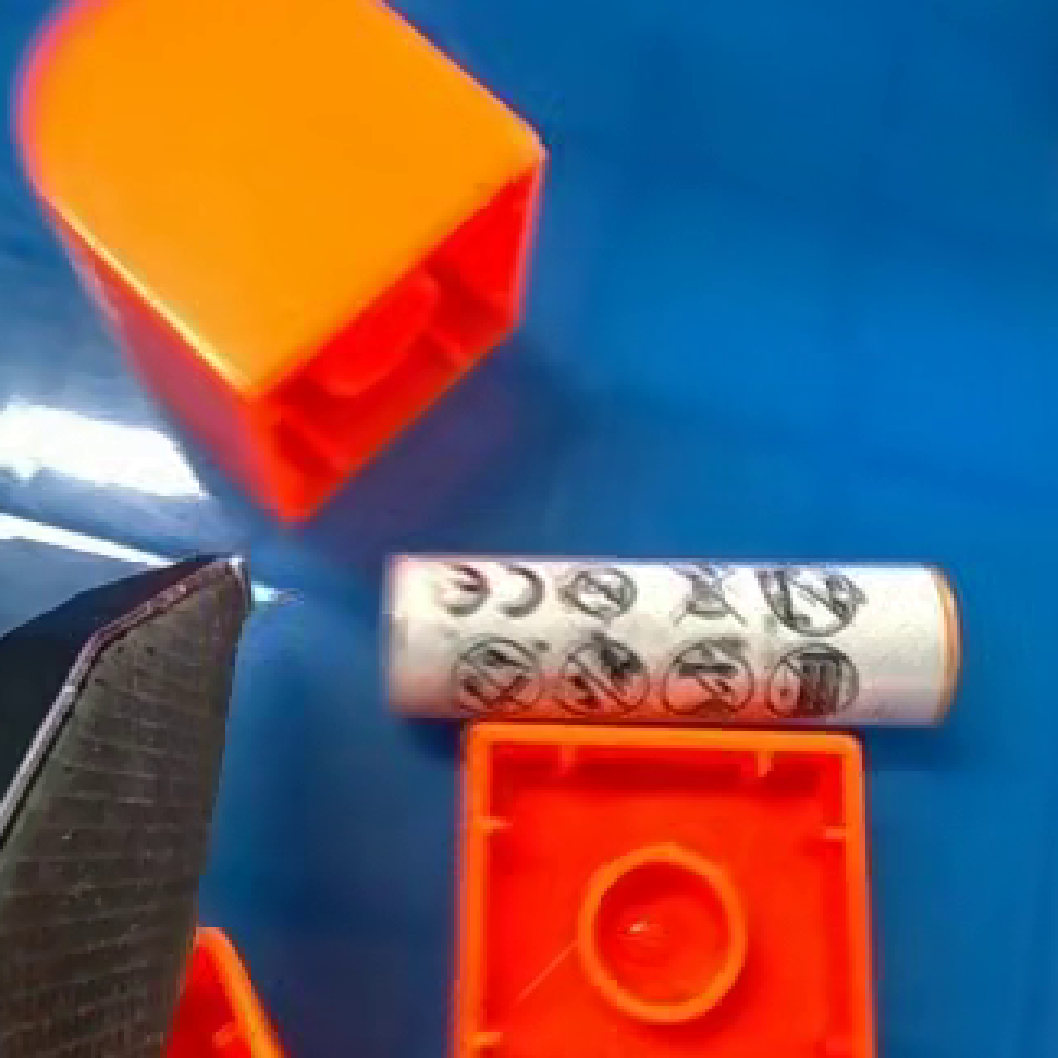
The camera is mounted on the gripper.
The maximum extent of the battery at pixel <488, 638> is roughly 5.2 centimetres.
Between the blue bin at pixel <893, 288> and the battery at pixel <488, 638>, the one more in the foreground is the battery.
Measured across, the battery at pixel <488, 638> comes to 1.4 centimetres.
